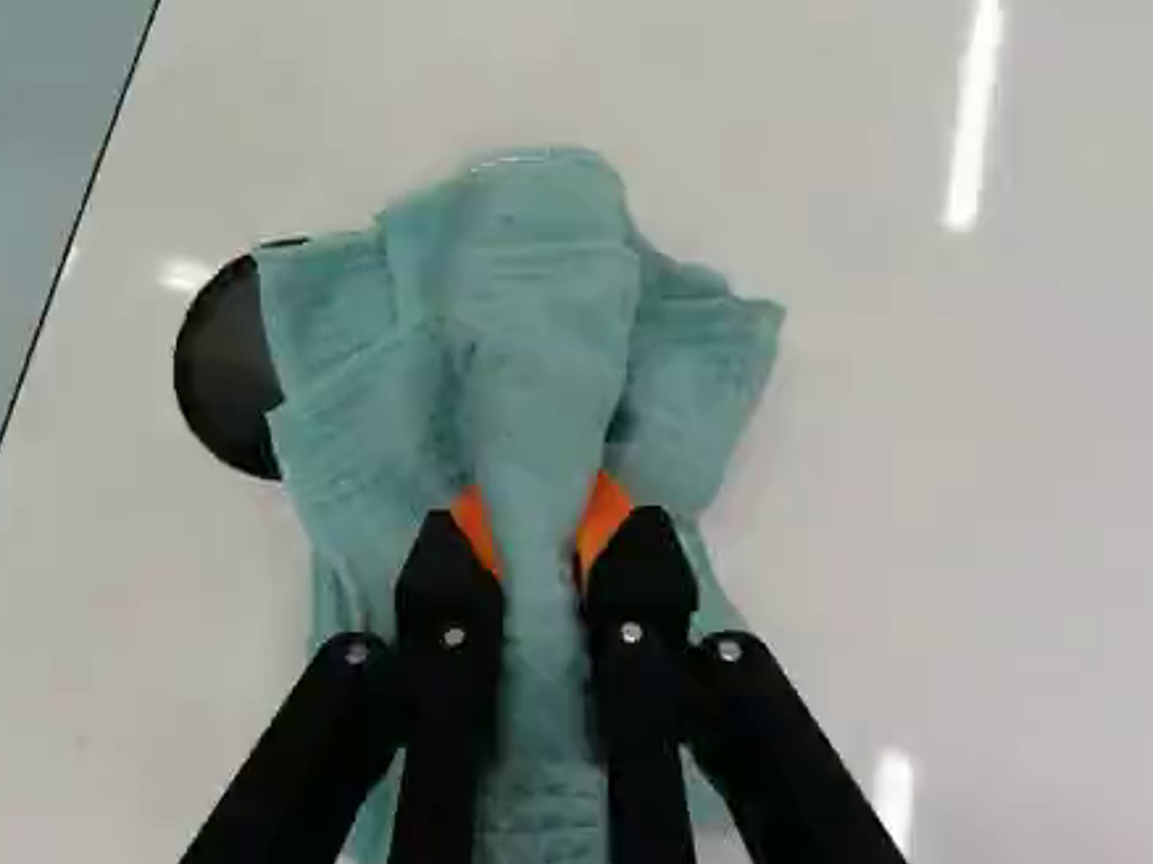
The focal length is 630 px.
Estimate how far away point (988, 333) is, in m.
0.23
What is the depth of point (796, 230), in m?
0.23
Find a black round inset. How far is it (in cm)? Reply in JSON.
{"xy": [230, 391], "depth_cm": 22.1}
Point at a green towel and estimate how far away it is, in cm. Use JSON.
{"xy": [546, 378], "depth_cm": 14.4}
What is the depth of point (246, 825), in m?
0.09
